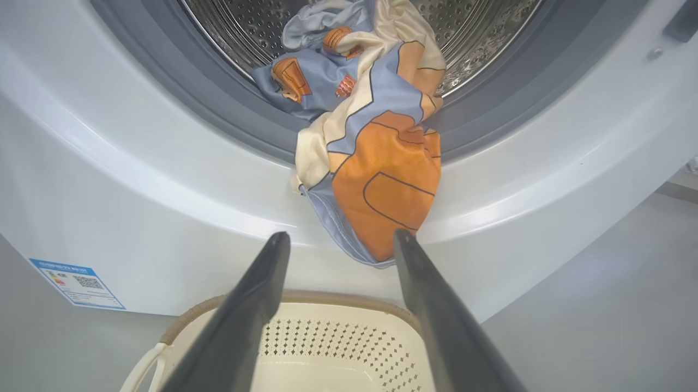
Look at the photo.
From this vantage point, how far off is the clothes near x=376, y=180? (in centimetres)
Approximately 18.9 cm.
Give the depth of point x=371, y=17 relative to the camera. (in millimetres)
Approximately 251 mm.
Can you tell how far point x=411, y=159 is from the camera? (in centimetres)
Approximately 18.4 cm.
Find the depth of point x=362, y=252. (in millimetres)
Approximately 215 mm.
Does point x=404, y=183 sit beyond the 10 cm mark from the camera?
Yes.
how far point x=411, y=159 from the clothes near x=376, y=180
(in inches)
Approximately 1.1 in.
